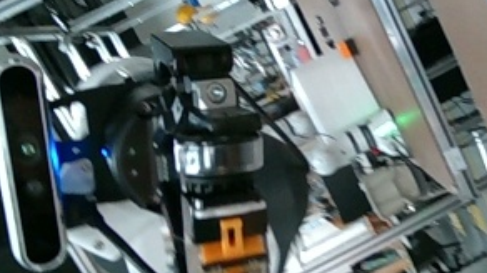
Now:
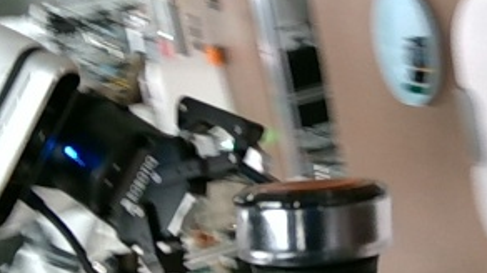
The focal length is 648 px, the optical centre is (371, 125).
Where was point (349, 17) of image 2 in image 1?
out of view
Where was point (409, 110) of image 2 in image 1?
out of view
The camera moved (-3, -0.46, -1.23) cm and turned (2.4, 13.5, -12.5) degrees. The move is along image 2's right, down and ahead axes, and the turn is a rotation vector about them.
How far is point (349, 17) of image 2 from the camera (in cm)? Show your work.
Same point in image 1: out of view, so can't triangulate
Estimated depth ≈ 118.8 cm
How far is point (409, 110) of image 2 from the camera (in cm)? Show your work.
Same point in image 1: out of view, so can't triangulate
Estimated depth ≈ 103.3 cm
